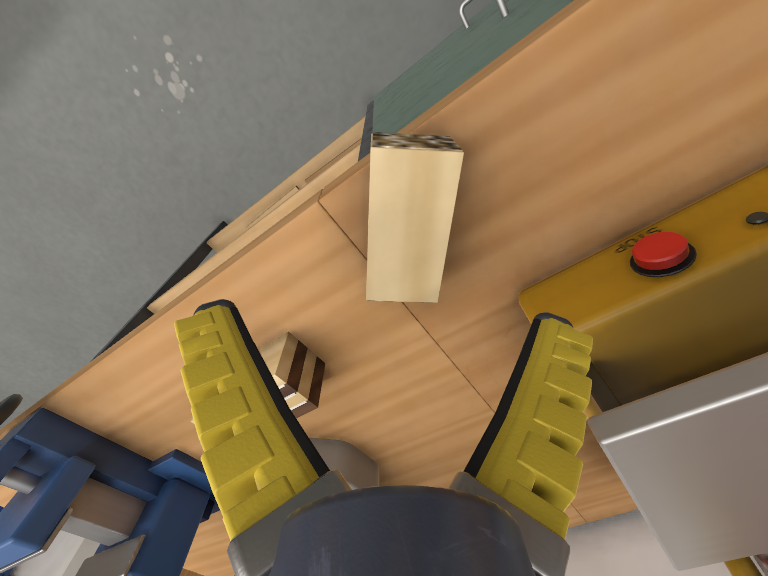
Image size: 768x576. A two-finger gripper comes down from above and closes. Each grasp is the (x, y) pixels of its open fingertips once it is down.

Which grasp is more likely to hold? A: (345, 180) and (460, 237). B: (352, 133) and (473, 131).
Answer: A

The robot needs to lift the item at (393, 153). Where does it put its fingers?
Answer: [[352, 213], [457, 217]]

